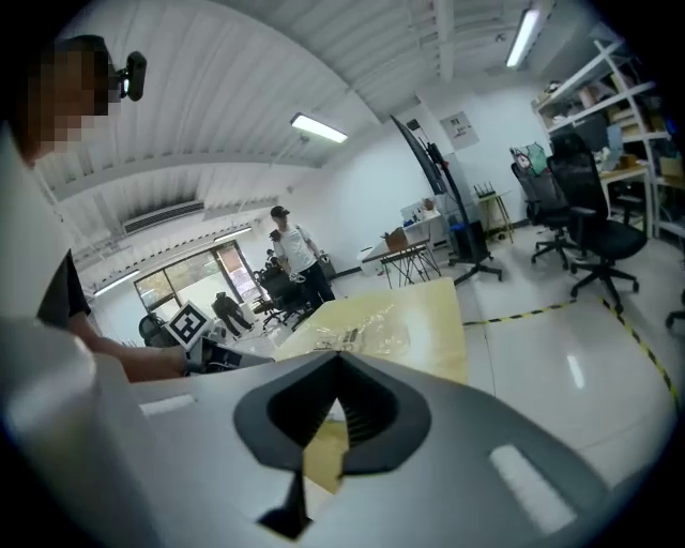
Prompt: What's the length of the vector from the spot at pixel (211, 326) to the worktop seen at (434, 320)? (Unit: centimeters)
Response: 47 centimeters

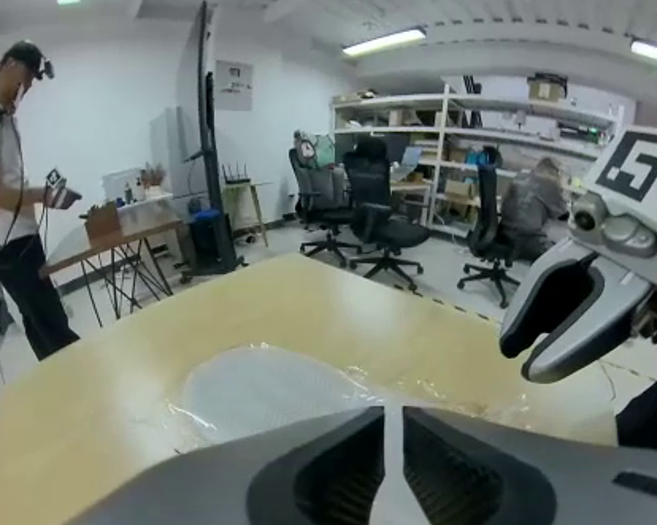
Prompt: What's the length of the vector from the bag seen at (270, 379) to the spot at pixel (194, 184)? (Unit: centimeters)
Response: 263 centimeters

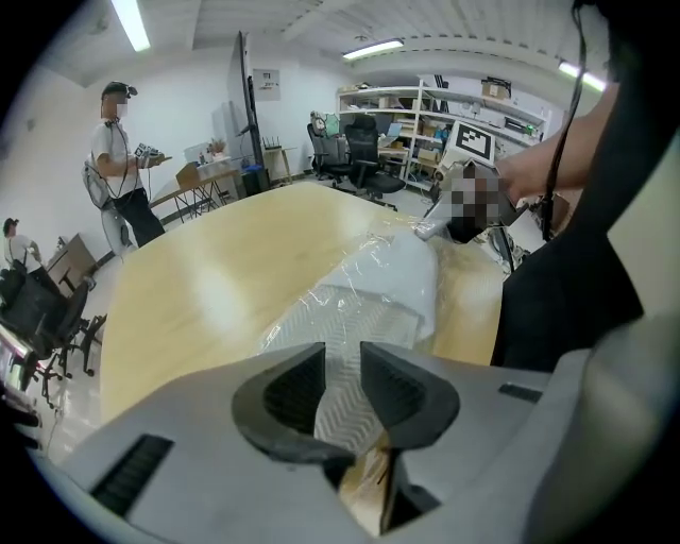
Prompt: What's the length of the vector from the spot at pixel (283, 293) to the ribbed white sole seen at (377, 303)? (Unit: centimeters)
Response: 11 centimeters

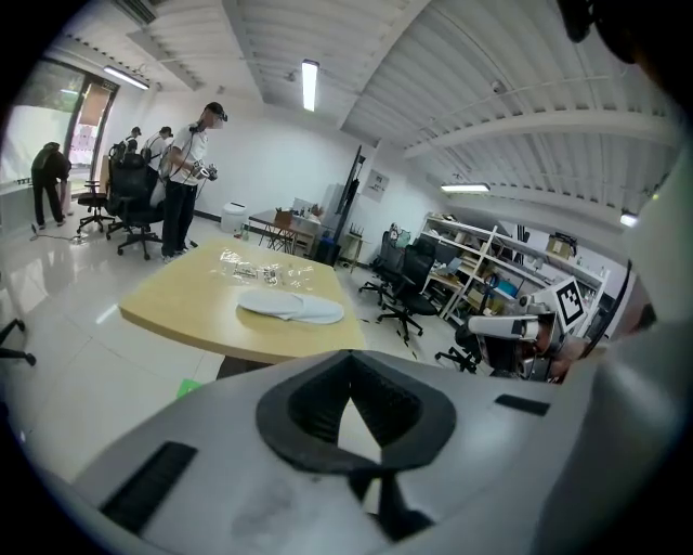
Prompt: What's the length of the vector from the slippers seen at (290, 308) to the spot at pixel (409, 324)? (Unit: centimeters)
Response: 223 centimeters

